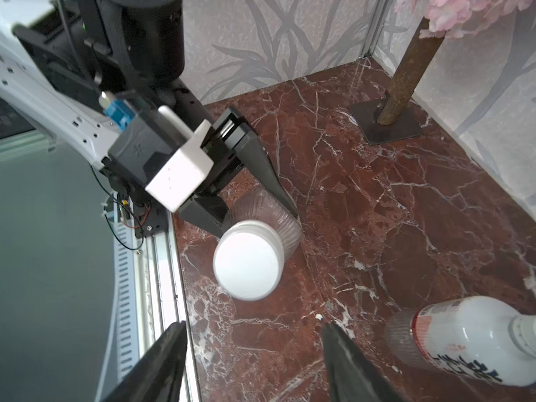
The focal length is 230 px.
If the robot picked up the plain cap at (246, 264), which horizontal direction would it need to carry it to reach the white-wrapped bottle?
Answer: right
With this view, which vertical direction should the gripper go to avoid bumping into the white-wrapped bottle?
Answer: up
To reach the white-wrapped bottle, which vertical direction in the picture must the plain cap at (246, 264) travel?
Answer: down
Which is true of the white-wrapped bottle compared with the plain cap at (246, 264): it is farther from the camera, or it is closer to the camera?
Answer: farther
